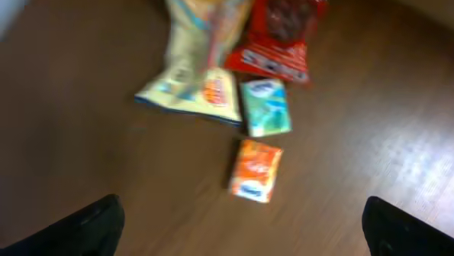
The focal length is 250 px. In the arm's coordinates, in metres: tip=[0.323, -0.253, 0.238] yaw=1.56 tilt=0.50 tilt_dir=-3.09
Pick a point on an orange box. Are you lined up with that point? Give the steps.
Orange box: at (256, 170)
Spot straight below the gripper: (248, 155)
Offset right in the picture ≈ 0.011 m
Offset up in the picture ≈ -0.020 m
Picture right, in the arm's axes = (cos(yaw), sin(yaw)) = (cos(1.56), sin(1.56)) = (0.011, 1.000)
Picture up, in the arm's axes = (-sin(yaw), cos(yaw)) = (-1.000, 0.011)
Move = offset right × picture right + offset up × picture up = 0.011 × (0.011, 1.000) + (-0.020) × (-1.000, 0.011) = (0.020, 0.011) m
Goal = tip + move = (0.323, -0.253) + (0.020, 0.011) = (0.343, -0.242) m
Distance to move = √(0.020² + 0.011²) = 0.023 m
Lined up (within 0.02 m)? 0.023 ≥ 0.02, so no
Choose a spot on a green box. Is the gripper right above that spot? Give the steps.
Green box: at (265, 106)
Spot straight below the gripper: (248, 155)
Offset right in the picture ≈ 0.023 m
Offset up in the picture ≈ 0.066 m
Picture right, in the arm's axes = (cos(yaw), sin(yaw)) = (cos(1.56), sin(1.56)) = (0.011, 1.000)
Picture up, in the arm's axes = (-sin(yaw), cos(yaw)) = (-1.000, 0.011)
Move = offset right × picture right + offset up × picture up = 0.023 × (0.011, 1.000) + 0.066 × (-1.000, 0.011) = (-0.066, 0.024) m
Goal = tip + move = (0.323, -0.253) + (-0.066, 0.024) = (0.257, -0.229) m
Distance to move = √((-0.066)² + 0.024²) = 0.070 m
Lined up (within 0.02 m)? 0.070 ≥ 0.02, so no
